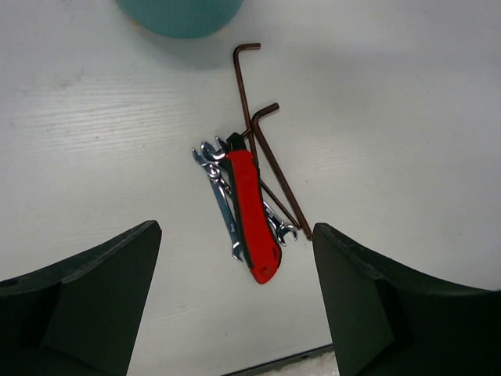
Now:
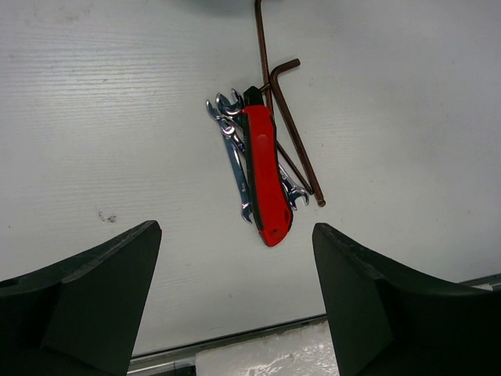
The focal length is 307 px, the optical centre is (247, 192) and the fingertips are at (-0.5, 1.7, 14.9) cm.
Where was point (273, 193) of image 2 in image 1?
[260, 231]
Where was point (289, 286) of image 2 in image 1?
[283, 321]
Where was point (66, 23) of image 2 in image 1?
[60, 89]
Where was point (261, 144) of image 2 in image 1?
[246, 185]
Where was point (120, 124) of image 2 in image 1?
[113, 177]
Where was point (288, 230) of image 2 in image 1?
[278, 267]
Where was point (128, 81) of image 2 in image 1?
[118, 137]
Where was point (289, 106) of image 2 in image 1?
[271, 148]
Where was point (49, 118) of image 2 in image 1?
[46, 177]
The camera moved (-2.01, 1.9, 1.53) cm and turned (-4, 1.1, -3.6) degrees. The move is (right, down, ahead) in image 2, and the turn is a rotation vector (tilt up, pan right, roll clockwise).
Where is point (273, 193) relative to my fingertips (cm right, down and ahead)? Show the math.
In image 1: (260, 231)
Lens distortion: small
Corrected for the turn = (260, 231) rotated by (4, -1.1, 3.6) degrees = (252, 210)
Parallax in x = 252 - 273 = -21 px
Pixels from centre = 252 - 247 = 5 px
Depth = (focal length * move right - pixels from centre * move ahead) / parallax = (307 * (-2.01) - 5 * 1.53) / (-21) = (-617.07 - 7.65) / (-21) = -624.72 / (-21) = 29.7 cm
Right of the camera = (x - centre x) * depth / focal length = (273 - 247) * 29.7 / 307 = 2.5 cm
Down from the camera = (y - centre y) * depth / focal length = (193 - 192) * 29.7 / 307 = 0.1 cm
From the fingertips = (right, down, depth) - fingertips = (2.5, 0.1, 29.7) - (-0.5, 1.7, 14.9) = (3.0, -1.6, 14.8) cm
Between the fingers? no
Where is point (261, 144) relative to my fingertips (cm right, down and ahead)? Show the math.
In image 1: (246, 185)
Lens distortion: small
Corrected for the turn = (246, 185) rotated by (4, -1.1, 3.6) degrees = (241, 163)
Parallax in x = 241 - 261 = -20 px
Pixels from centre = 241 - 247 = -6 px
Depth = (focal length * move right - pixels from centre * move ahead) / parallax = (307 * (-2.01) - (-6) * 1.53) / (-20) = (-617.07 - (-9.18)) / (-20) = -607.89 / (-20) = 30.4 cm
Right of the camera = (x - centre x) * depth / focal length = (261 - 247) * 30.4 / 307 = 1.4 cm
Down from the camera = (y - centre y) * depth / focal length = (144 - 192) * 30.4 / 307 = -4.8 cm
From the fingertips = (right, down, depth) - fingertips = (1.4, -4.8, 30.4) - (-0.5, 1.7, 14.9) = (1.9, -6.5, 15.5) cm
Between the fingers? no
